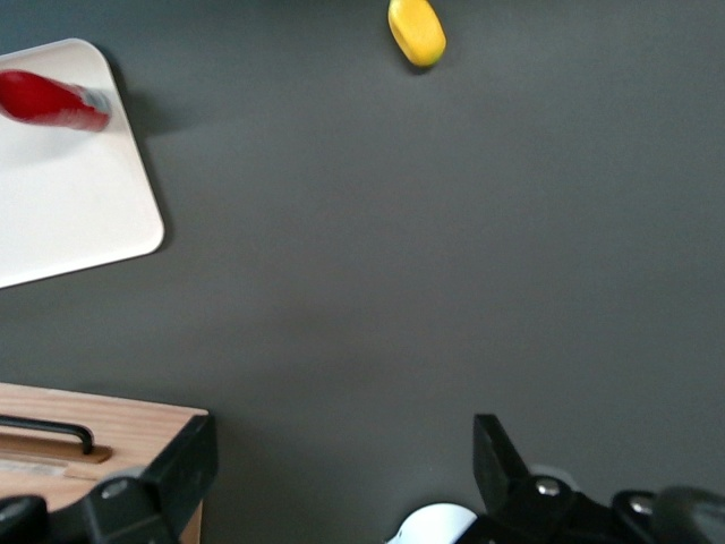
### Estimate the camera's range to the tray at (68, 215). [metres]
Maybe 0.561 meters.

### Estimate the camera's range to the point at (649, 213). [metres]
Maybe 0.575 meters.

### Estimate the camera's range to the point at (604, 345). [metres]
Maybe 0.616 meters.

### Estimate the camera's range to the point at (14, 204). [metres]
Maybe 0.556 meters.

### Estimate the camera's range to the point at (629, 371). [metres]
Maybe 0.625 meters.

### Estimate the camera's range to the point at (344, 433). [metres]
Maybe 0.639 meters.

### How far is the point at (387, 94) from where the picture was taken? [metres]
The camera is 0.538 meters from the point at (387, 94).

